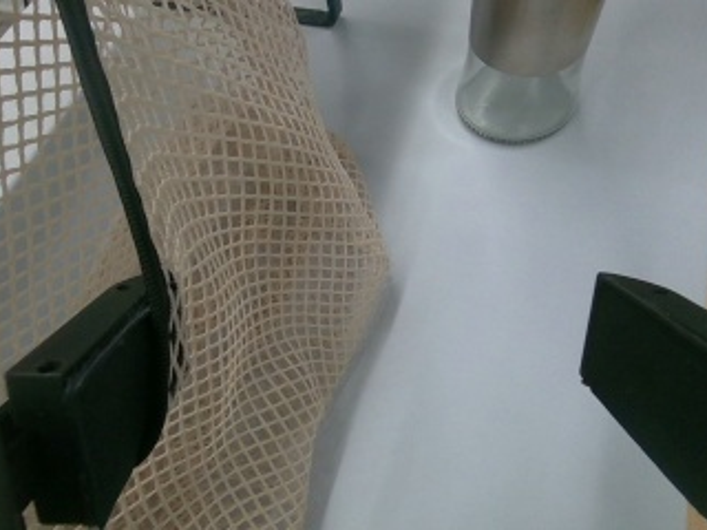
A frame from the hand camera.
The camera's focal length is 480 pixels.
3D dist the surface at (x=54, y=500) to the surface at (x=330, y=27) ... 12.8 inches
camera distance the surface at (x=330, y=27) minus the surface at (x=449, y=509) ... 4.9 inches
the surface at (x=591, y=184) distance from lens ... 9.8 inches
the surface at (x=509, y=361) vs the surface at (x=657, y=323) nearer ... the surface at (x=657, y=323)
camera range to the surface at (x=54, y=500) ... 2.5 inches
